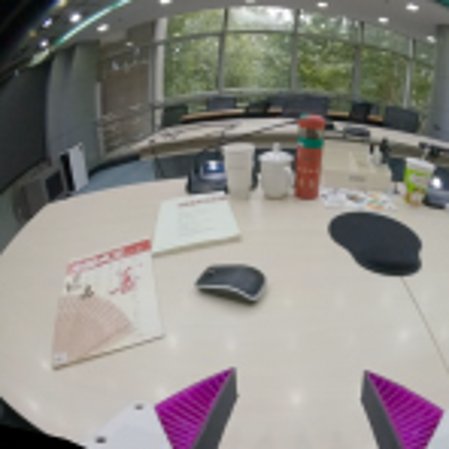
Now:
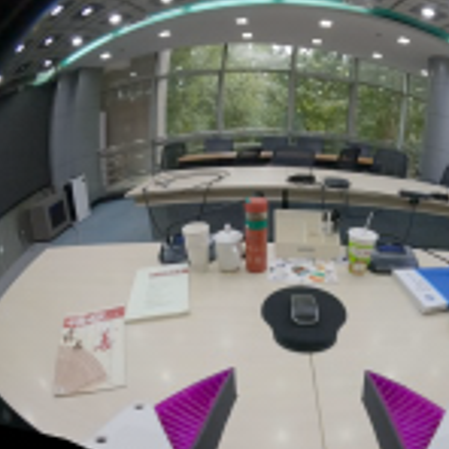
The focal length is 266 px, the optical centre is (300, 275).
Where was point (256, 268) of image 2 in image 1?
[308, 194]
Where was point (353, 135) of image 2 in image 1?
[357, 95]
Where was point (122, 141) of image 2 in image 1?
[119, 109]
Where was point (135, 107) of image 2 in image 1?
[130, 77]
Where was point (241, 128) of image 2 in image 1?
[242, 88]
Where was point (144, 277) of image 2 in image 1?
[171, 208]
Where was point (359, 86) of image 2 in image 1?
[364, 49]
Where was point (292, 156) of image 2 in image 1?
[302, 111]
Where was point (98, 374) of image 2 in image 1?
[119, 326]
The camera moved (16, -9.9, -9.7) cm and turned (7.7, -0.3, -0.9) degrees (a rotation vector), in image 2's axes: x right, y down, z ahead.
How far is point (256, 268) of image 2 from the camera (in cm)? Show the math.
Match in image 1: (308, 194)
Lens distortion: small
Corrected for the turn = (308, 194) rotated by (-7.7, 0.3, 0.9) degrees = (310, 232)
Shift in x = 310 - 256 = 54 px
Pixels from centre = 310 - 300 = 10 px
Depth = (focal length * move right - pixels from centre * move ahead) / shift = (266 * 16 - 10 * (-9.7)) / 54 = (4256 - (-97)) / 54 = 4353 / 54 = 80.6 cm
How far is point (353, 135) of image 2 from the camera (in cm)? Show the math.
Match in image 1: (357, 95)
Lens distortion: too large to triangulate
Depth by eye ≈ 516.5 cm
